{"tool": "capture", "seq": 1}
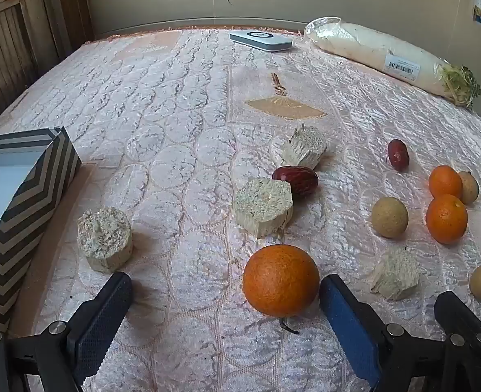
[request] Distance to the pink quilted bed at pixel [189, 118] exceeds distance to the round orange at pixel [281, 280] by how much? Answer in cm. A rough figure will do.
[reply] 11 cm
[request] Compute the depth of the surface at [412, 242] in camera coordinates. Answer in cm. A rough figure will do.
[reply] 13 cm
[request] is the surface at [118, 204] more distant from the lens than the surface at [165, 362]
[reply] Yes
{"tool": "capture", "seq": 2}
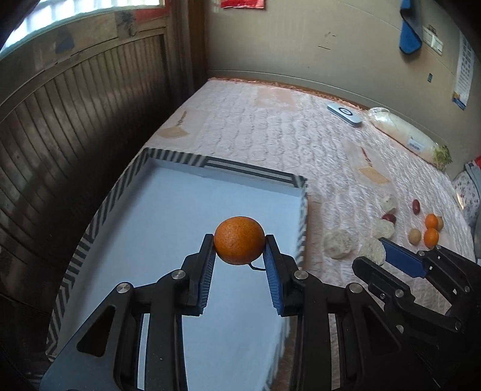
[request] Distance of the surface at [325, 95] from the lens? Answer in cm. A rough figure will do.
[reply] 50 cm
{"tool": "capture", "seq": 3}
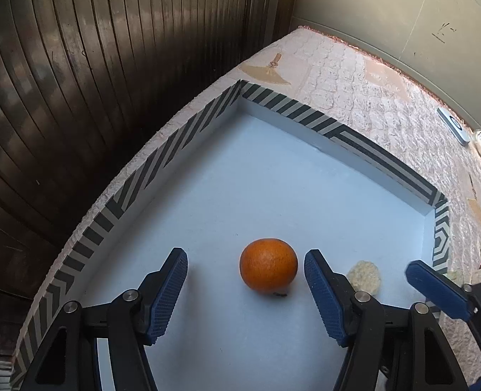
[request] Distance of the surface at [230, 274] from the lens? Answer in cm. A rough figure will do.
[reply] 13 cm
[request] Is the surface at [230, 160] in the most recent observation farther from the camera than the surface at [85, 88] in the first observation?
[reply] No
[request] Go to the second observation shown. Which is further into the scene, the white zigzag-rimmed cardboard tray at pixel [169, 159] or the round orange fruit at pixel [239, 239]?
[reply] The white zigzag-rimmed cardboard tray
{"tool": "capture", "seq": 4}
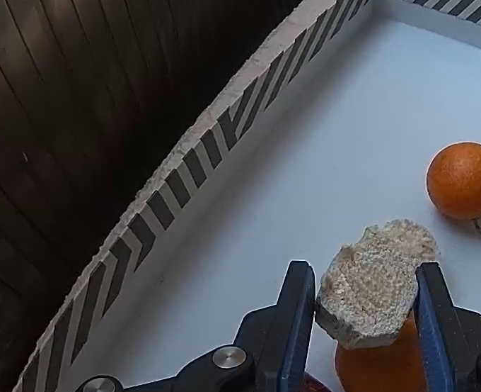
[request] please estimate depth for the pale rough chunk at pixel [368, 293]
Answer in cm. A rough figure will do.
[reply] 11 cm
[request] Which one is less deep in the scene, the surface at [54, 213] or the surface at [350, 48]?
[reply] The surface at [350, 48]
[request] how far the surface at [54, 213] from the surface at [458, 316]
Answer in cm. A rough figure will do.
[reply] 28 cm
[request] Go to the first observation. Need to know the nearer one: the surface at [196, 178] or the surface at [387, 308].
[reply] The surface at [387, 308]
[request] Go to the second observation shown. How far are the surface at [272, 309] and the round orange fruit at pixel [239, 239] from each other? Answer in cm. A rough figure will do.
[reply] 10 cm
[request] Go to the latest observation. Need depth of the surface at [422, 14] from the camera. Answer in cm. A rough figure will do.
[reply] 23 cm
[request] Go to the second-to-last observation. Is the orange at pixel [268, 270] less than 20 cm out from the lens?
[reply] Yes
